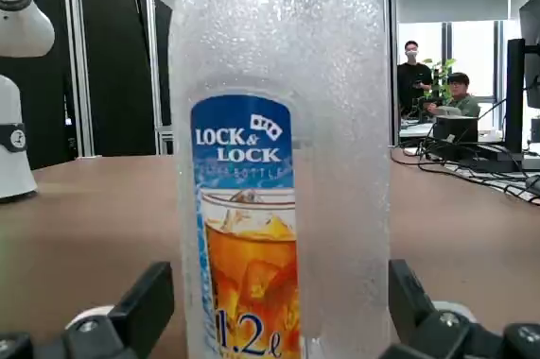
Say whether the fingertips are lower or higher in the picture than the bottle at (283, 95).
Lower
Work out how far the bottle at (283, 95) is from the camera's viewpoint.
Around 11.6 cm
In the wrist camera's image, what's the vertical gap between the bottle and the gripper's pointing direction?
Up: 7.1 cm
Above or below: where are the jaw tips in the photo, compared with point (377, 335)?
Above
